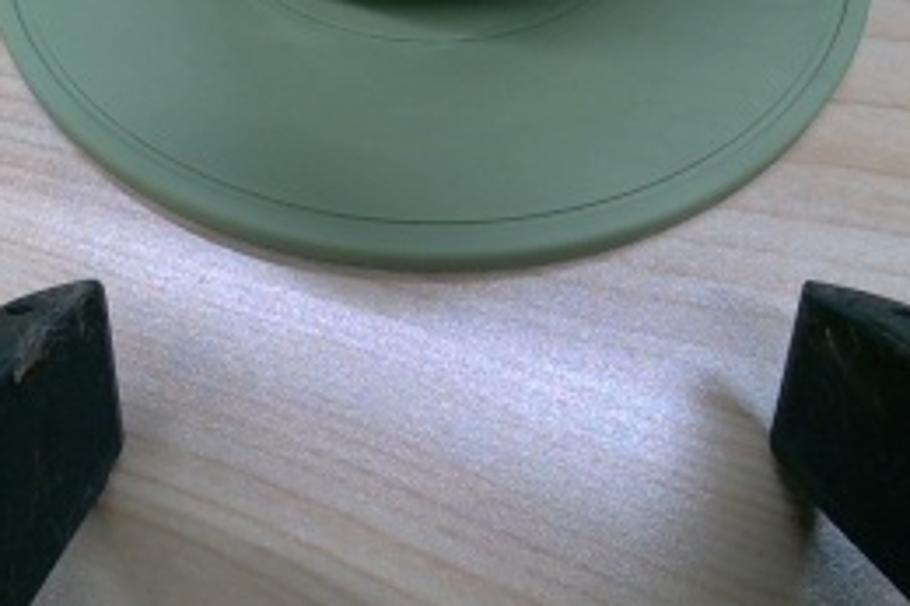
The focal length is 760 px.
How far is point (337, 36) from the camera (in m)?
0.12
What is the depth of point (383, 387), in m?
0.10
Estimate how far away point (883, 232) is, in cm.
11.3
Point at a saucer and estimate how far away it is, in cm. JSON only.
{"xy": [432, 99], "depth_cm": 11.8}
